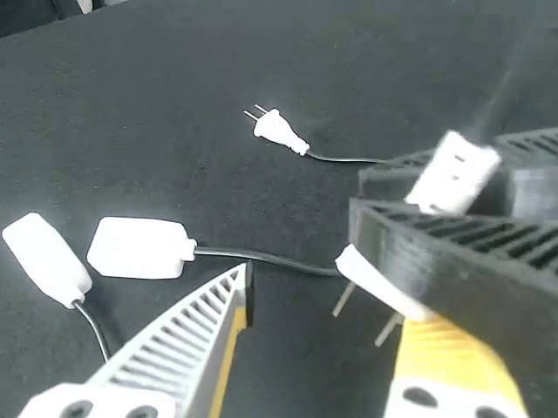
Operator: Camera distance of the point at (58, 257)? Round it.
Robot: Around 0.22 m.
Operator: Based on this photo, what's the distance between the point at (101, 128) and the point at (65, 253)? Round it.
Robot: Around 0.12 m.
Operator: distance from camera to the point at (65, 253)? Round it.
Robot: Around 0.22 m.
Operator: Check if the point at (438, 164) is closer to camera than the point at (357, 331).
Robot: Yes.
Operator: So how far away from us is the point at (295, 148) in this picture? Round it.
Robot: Around 0.29 m.
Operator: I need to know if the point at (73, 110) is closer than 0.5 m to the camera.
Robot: Yes.
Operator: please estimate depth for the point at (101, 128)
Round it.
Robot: Around 0.31 m.
